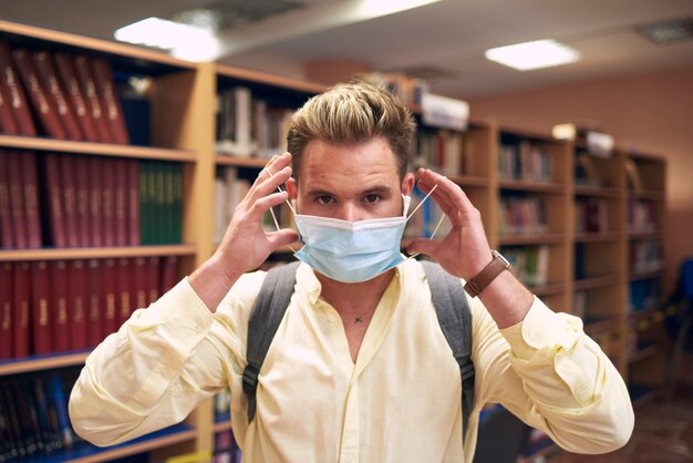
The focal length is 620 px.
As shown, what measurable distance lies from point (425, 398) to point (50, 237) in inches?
68.6

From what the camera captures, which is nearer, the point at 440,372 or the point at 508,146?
the point at 440,372

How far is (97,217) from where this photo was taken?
242 cm

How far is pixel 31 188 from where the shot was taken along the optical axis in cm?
228

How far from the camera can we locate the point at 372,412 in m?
1.22

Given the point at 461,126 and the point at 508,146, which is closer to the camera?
the point at 461,126

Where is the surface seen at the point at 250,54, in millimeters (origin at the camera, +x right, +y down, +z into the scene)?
(-902, -1663, 5816)

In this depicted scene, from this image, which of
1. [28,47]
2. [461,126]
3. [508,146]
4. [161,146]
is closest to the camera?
[28,47]

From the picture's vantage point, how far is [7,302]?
7.33 ft

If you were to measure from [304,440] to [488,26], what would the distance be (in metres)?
4.48

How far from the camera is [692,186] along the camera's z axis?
21.5 ft

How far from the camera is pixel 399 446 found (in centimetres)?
119

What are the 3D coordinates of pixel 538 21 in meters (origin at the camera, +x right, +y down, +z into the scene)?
(1.51, -1.65, 4.86)

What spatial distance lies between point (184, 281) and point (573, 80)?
6872 millimetres

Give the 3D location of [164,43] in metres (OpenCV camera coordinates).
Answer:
(-1.60, -1.65, 5.43)

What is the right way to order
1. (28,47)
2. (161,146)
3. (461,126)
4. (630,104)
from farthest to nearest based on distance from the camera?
(630,104) > (461,126) > (161,146) > (28,47)

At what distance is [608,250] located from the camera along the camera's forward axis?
18.2 ft

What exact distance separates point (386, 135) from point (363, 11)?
3.74m

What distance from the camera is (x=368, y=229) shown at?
1295 millimetres

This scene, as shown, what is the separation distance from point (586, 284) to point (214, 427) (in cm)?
348

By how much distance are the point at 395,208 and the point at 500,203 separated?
319 cm

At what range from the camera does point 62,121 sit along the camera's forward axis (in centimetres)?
234
